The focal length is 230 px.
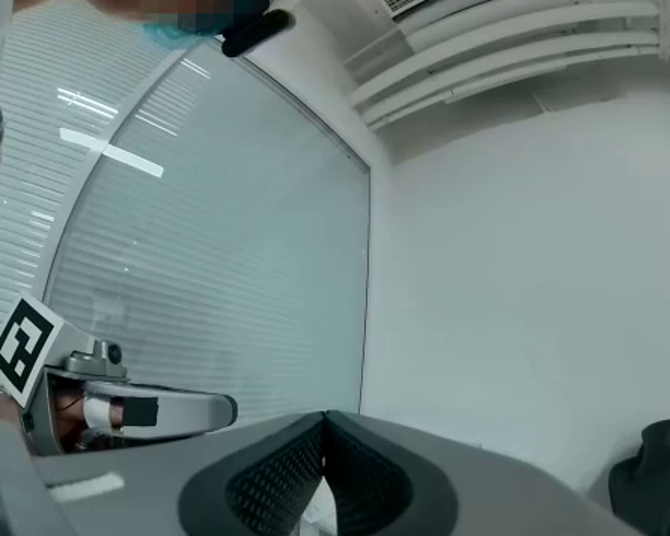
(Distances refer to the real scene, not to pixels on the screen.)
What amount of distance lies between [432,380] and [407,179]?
134.4cm

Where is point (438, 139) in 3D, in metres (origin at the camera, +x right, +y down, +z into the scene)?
(0.762, -0.977, 1.546)

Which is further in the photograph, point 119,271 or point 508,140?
point 508,140

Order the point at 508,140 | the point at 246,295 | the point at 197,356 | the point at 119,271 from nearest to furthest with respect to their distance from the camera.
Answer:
the point at 119,271, the point at 197,356, the point at 246,295, the point at 508,140

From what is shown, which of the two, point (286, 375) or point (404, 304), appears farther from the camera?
point (404, 304)

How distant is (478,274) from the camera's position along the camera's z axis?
1084 millimetres

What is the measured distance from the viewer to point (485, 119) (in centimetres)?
134.6

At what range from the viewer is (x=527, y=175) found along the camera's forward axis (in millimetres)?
1061

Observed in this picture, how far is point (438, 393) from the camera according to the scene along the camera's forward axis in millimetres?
977

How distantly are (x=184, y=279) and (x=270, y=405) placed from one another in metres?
0.491

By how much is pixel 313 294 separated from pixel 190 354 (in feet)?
1.642

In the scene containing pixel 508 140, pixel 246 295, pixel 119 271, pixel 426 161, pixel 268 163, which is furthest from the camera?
pixel 426 161

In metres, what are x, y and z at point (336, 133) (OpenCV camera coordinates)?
(0.009, -0.718, 1.150)

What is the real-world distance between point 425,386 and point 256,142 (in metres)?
1.353

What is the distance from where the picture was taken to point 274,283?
776mm

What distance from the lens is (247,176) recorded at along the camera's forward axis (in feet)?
2.508

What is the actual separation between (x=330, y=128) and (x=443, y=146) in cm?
89.3

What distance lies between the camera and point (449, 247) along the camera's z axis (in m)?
1.234

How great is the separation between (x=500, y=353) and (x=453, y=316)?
11.51 inches

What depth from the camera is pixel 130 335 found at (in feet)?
1.396

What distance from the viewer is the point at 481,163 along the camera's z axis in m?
1.277

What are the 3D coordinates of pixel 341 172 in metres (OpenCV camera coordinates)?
(0.032, -0.498, 1.165)

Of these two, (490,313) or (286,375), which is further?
(490,313)
